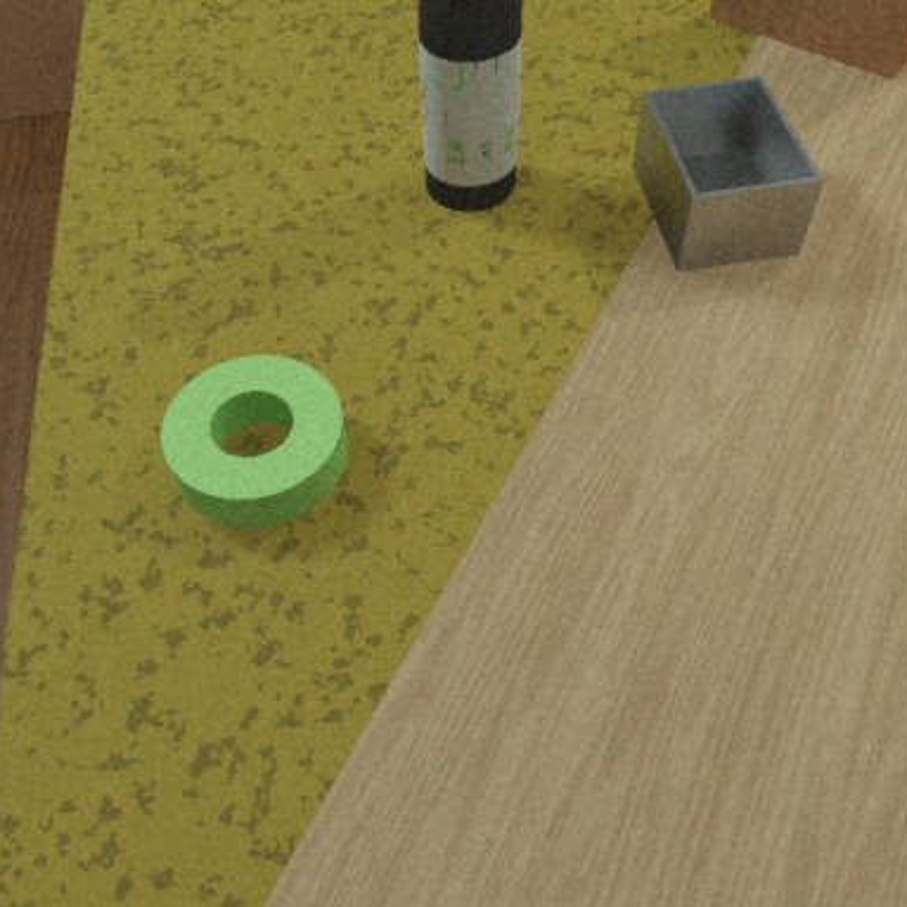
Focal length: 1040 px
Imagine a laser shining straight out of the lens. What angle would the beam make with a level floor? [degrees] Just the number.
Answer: 53
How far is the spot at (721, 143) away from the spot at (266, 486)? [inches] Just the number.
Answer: 11
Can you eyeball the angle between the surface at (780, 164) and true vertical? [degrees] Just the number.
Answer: 0
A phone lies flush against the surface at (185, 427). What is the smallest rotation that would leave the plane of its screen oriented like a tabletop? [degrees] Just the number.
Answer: 0
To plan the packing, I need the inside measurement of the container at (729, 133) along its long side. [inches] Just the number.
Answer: 3
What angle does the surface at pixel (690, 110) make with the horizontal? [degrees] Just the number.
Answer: 90
